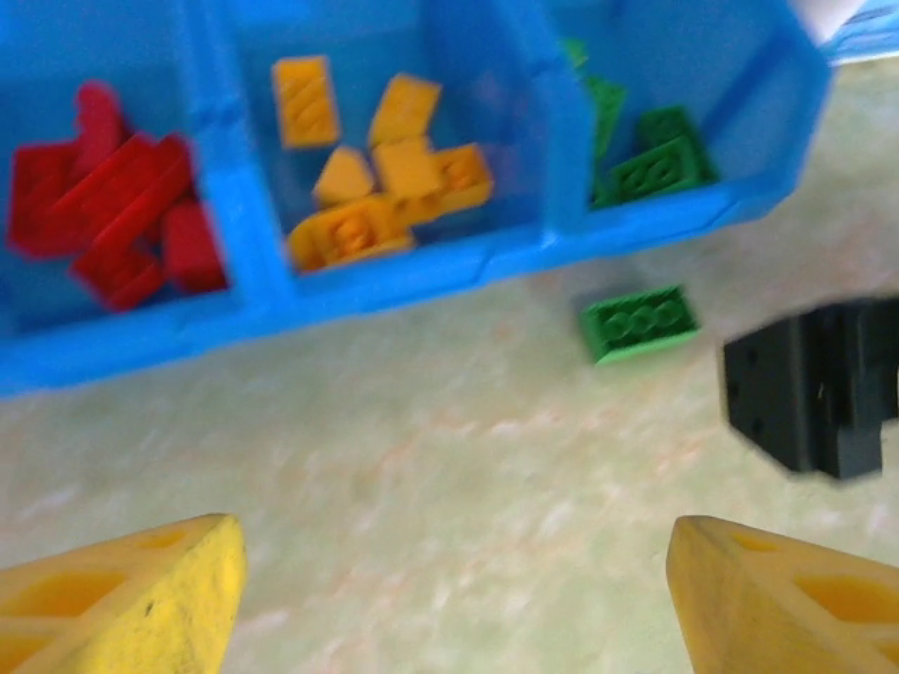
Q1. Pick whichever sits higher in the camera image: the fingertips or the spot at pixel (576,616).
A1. the fingertips

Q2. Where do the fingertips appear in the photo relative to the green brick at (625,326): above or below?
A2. below

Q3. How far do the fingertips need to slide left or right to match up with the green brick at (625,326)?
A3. right by 9.7 cm

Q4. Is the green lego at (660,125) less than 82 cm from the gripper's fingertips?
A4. yes

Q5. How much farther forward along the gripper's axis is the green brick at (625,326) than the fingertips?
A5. 21.7 cm

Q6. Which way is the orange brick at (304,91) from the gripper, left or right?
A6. left

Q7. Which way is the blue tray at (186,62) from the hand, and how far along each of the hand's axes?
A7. left by 11.9 cm; up by 6.1 cm; forward by 19.5 cm

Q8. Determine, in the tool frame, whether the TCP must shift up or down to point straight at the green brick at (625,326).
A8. down

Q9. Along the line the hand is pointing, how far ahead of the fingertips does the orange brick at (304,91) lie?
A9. 30.8 cm

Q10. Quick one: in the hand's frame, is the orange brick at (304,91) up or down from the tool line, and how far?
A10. up by 3.8 cm

